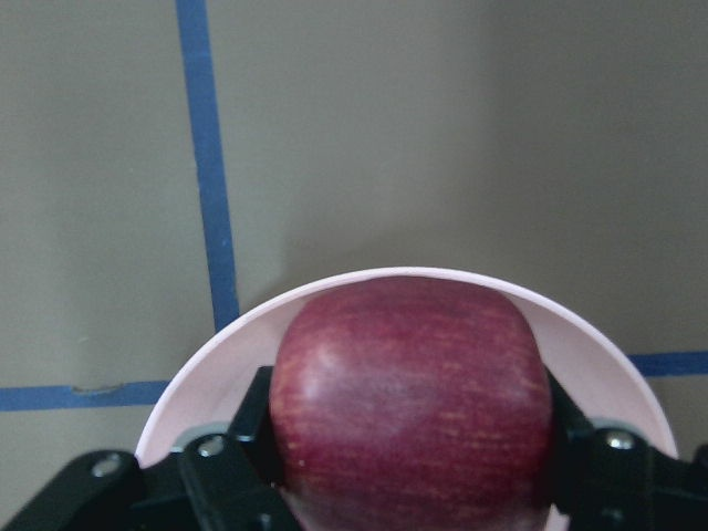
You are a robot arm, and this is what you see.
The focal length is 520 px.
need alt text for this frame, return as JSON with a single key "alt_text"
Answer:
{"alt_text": "Wrist camera view of a black gripper holding a red apple over a pale pink bowl, with blue tape lines on the surface below"}
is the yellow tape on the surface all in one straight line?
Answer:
the tape's blue, and no, it runs in two directions
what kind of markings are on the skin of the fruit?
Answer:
fine pale streaks and speckles
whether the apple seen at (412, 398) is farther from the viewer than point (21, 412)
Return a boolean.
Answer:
False
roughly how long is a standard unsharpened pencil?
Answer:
A standard new pencil is about 19 cm long.
